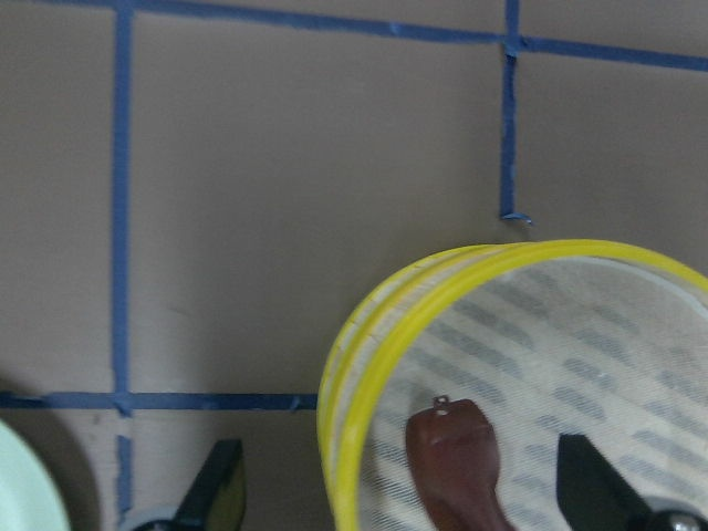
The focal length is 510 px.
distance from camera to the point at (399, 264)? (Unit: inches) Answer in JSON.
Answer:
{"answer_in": 13.3}
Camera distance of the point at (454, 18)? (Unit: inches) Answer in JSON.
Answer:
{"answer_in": 13.6}
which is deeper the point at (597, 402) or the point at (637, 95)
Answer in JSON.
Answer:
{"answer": "point at (637, 95)"}
